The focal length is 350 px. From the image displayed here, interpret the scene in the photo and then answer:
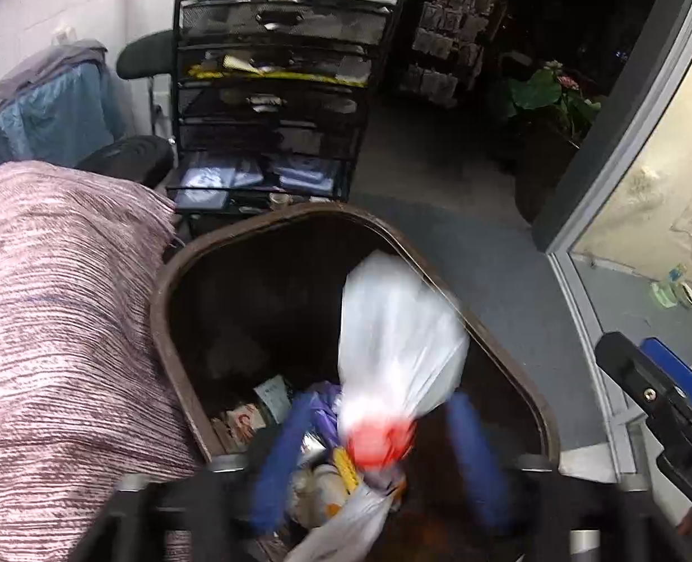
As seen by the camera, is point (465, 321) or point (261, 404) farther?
point (261, 404)

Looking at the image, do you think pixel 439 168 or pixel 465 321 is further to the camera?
pixel 439 168

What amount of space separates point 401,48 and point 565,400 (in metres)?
2.538

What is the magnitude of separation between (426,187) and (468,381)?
1474 millimetres

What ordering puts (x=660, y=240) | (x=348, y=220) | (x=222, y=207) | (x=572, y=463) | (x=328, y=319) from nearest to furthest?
1. (x=348, y=220)
2. (x=328, y=319)
3. (x=222, y=207)
4. (x=572, y=463)
5. (x=660, y=240)

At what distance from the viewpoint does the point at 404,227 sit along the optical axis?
136.2 cm

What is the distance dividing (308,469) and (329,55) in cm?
57.6

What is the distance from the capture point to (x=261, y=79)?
478 mm

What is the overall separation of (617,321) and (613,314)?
0.135ft

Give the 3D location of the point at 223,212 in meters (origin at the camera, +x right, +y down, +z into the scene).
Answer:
(-0.212, -0.121, 0.562)

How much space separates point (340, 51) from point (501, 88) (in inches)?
60.56

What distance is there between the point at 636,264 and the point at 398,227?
1259 mm

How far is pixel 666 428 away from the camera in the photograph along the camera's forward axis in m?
0.074

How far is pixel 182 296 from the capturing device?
0.236 metres

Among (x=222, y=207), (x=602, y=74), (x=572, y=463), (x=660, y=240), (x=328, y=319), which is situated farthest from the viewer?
(x=602, y=74)

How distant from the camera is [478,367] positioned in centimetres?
24.8

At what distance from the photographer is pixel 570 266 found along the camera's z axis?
4.089ft

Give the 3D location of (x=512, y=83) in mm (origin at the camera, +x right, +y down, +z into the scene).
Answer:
(829, -1063, 1437)

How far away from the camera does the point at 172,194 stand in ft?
1.850

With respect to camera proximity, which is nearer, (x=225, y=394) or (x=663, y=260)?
(x=225, y=394)

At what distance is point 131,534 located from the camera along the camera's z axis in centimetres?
4.7

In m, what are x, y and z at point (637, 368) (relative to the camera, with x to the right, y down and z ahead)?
(0.116, 0.033, 0.098)

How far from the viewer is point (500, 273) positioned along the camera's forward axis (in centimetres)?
126.9
